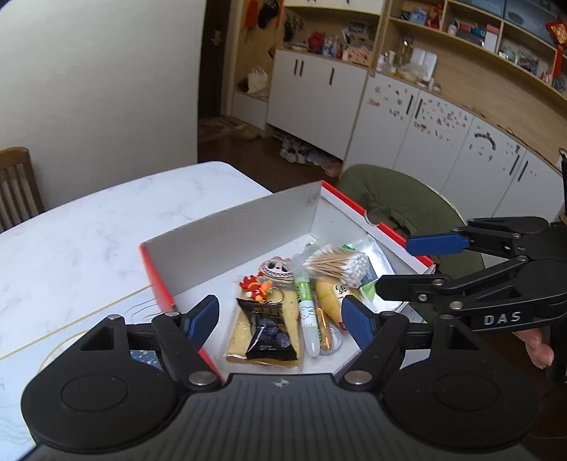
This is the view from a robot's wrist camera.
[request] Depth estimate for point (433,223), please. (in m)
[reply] 0.551
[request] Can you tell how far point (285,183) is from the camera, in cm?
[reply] 202.9
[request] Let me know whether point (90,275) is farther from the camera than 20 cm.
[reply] yes
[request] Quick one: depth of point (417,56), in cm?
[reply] 145.2
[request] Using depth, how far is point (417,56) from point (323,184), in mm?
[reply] 1908
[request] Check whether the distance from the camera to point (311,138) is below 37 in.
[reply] no
